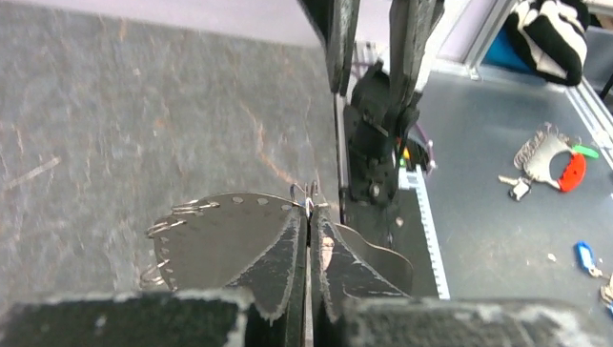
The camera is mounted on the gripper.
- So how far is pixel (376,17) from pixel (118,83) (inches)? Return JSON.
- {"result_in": 18.8}
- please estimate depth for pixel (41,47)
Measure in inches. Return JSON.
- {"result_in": 26.1}
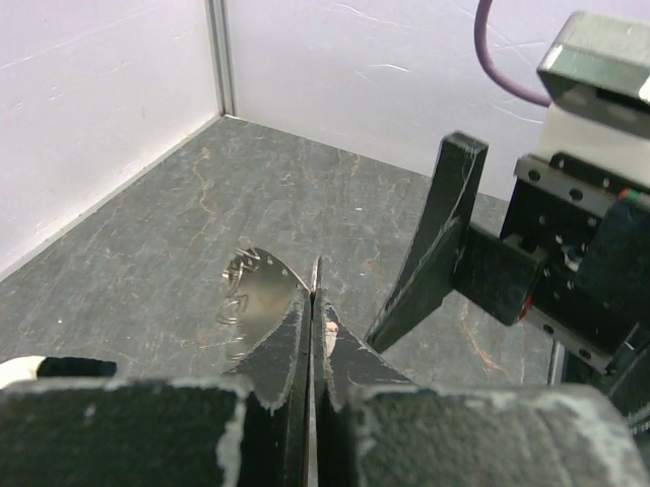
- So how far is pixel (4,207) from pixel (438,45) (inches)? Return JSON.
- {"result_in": 27.2}
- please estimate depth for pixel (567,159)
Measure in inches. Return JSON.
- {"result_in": 7.6}
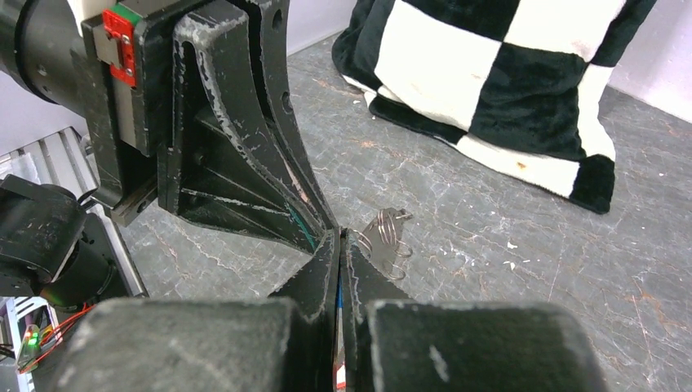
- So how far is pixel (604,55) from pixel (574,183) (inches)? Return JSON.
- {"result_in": 6.5}
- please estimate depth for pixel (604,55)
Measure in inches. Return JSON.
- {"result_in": 17.1}
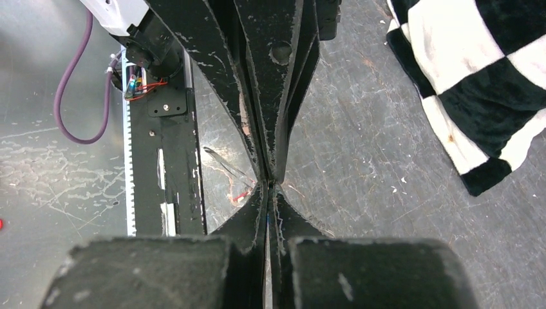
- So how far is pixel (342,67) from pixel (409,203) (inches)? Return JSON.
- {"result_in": 10.9}
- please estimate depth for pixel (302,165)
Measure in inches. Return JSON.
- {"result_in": 19.4}
